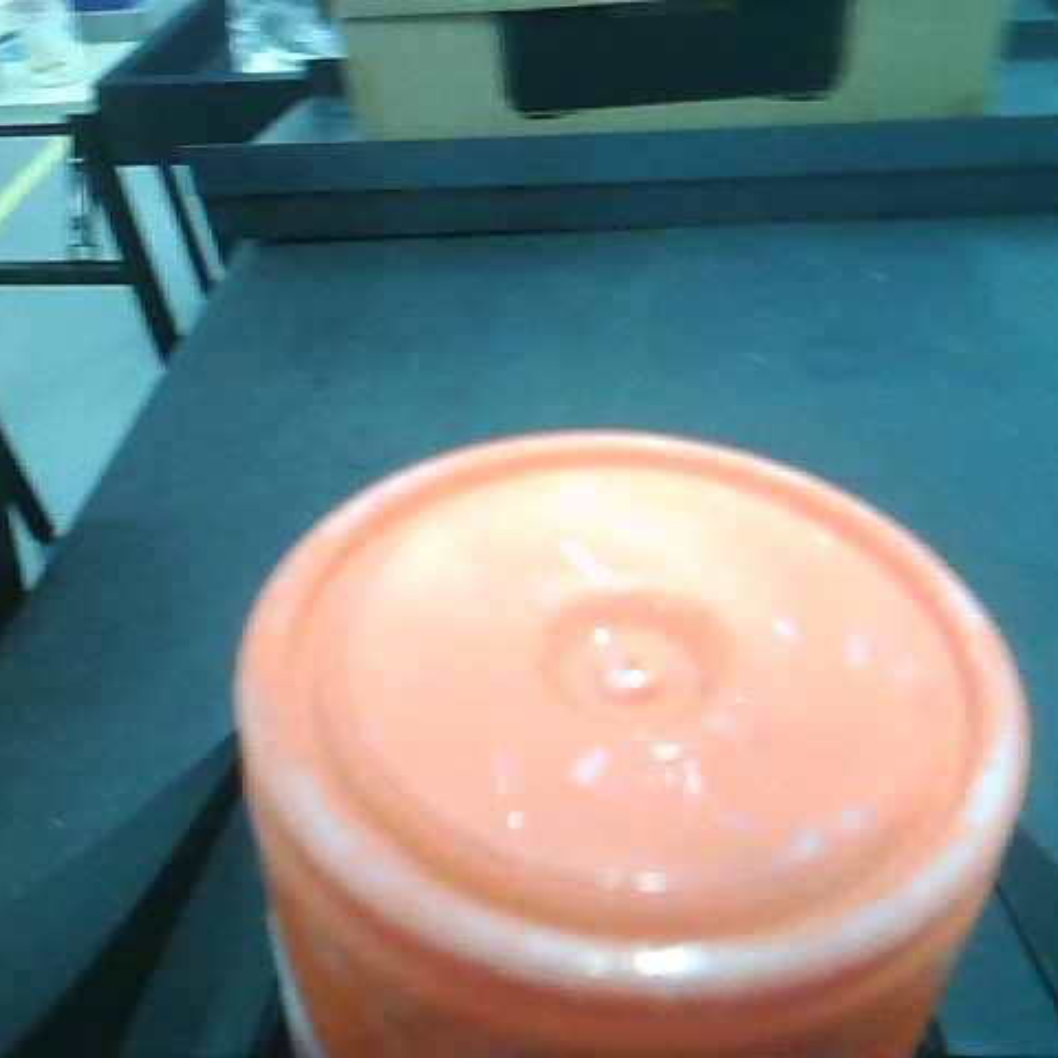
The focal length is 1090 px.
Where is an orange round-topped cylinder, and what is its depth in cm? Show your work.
Position in the image: (635, 739)
Edge pixels: (243, 745), (1026, 745)
Size in the image = 1026 - 243 = 783 px
Actual size ≈ 5.8 cm
Distance = focal length · actual size / size in the image = 1090 · 5.8 / 783 = 8.1 cm
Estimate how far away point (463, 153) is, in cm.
78.3
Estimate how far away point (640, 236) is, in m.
0.815
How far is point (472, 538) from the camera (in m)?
0.096
